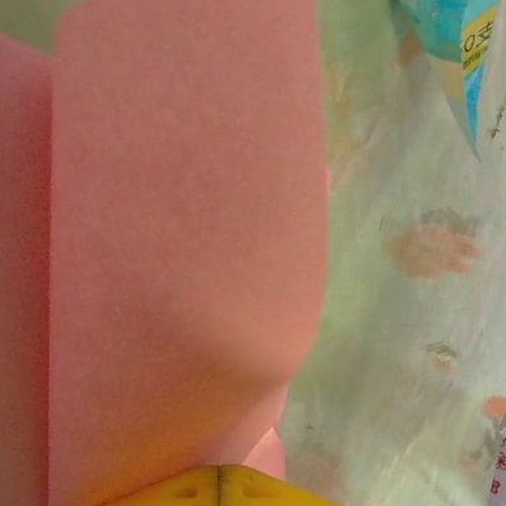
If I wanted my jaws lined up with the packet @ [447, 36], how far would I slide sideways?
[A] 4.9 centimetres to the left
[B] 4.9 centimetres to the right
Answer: B
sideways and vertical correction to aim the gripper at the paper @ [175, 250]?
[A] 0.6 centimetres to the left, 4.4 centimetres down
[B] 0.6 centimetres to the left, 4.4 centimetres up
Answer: B
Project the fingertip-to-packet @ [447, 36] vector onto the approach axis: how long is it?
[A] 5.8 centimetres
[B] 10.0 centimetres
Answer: A
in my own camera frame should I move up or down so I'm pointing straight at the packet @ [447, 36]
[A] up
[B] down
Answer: A
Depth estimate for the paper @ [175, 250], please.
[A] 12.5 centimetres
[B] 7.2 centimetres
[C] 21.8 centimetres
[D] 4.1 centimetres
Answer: B
